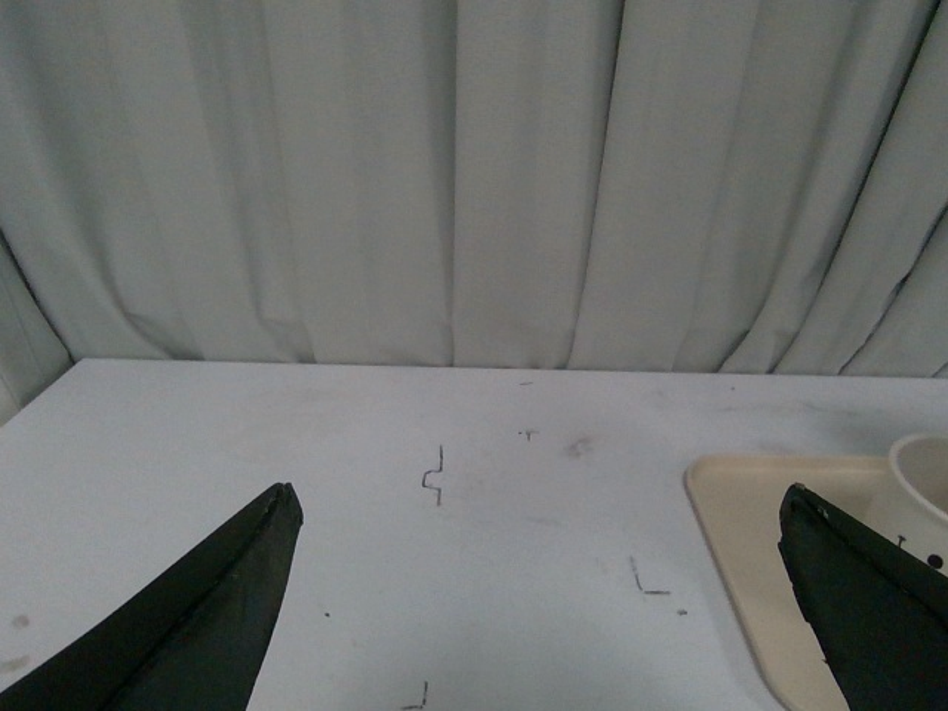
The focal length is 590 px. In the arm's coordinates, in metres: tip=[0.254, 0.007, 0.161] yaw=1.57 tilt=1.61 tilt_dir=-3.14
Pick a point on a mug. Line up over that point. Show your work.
Mug: pixel (907, 511)
Going straight down, the gripper lands: below the image
Offset right in the image ≈ 0.244 m
Offset up in the image ≈ 0.177 m
Image right, in the arm's axes = (cos(yaw), sin(yaw)) = (cos(1.57), sin(1.57)) = (0.001, 1.000)
Image up, in the arm's axes = (-sin(yaw), cos(yaw)) = (-1.000, 0.001)
Move = offset right × image right + offset up × image up = 0.244 × (0.001, 1.000) + 0.177 × (-1.000, 0.001) = (-0.177, 0.244) m
New position = tip + move = (0.254, 0.007) + (-0.177, 0.244) = (0.077, 0.251) m
Distance to move = √((-0.177)² + 0.244²) = 0.301 m
Lined up to begin with (within 0.02 m)? 0.301 ≥ 0.02, so no
